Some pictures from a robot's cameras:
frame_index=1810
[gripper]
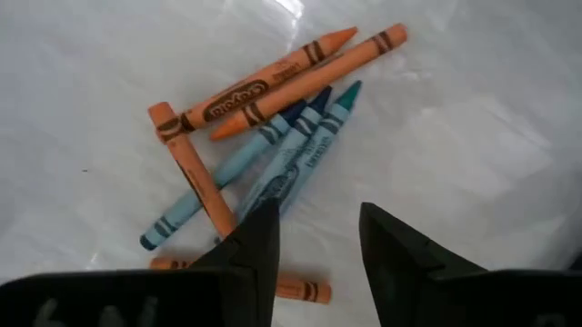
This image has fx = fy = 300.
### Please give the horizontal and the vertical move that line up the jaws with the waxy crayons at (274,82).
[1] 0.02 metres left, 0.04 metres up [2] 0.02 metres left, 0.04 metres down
[1]

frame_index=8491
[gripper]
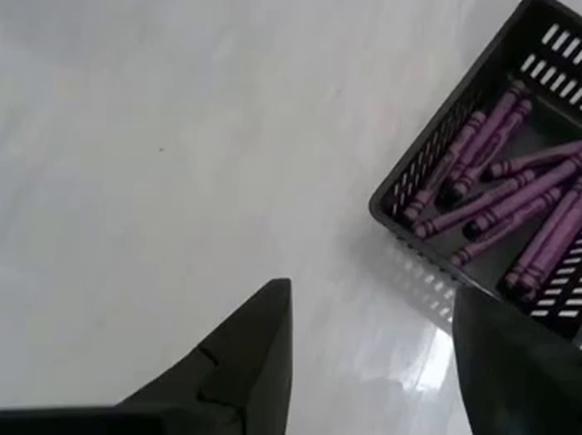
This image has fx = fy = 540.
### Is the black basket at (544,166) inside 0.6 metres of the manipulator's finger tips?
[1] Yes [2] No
[1]

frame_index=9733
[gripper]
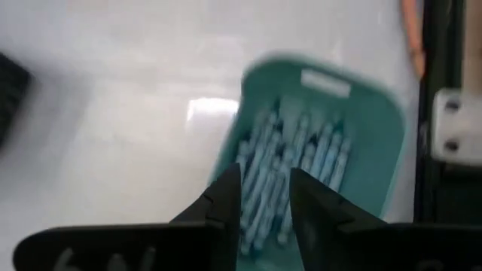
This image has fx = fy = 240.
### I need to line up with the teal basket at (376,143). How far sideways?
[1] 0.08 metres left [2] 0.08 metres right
[2]

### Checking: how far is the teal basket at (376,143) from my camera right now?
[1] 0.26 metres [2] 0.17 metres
[2]

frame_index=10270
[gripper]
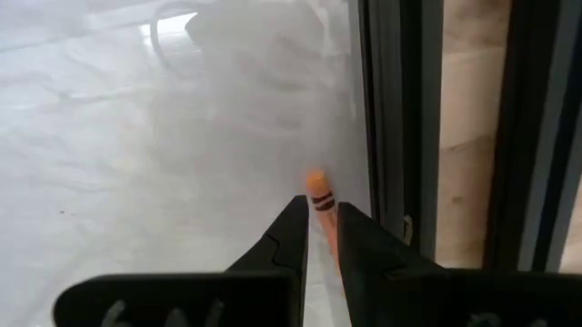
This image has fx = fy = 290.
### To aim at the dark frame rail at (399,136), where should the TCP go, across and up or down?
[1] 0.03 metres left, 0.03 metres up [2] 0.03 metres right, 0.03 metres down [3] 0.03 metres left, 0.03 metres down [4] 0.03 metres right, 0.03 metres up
[4]

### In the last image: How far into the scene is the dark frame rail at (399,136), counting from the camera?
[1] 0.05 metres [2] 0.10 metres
[2]

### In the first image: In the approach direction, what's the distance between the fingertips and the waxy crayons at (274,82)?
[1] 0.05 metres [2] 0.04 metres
[2]

